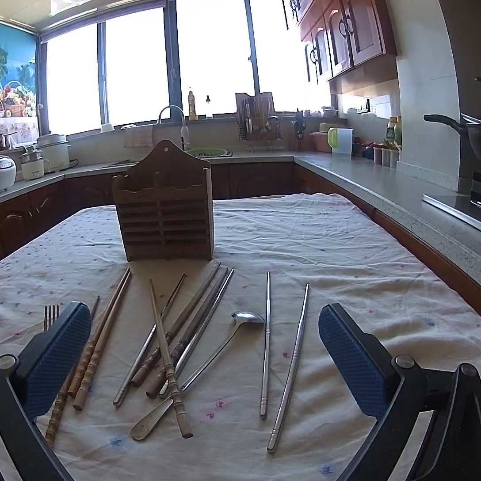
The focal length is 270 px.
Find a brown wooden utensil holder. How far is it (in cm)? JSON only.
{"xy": [165, 196], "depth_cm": 39.5}
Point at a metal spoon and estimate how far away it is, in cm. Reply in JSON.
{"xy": [143, 429], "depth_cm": 15.1}
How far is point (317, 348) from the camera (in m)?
0.217
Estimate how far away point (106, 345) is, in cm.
24.3
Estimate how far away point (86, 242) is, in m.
0.526
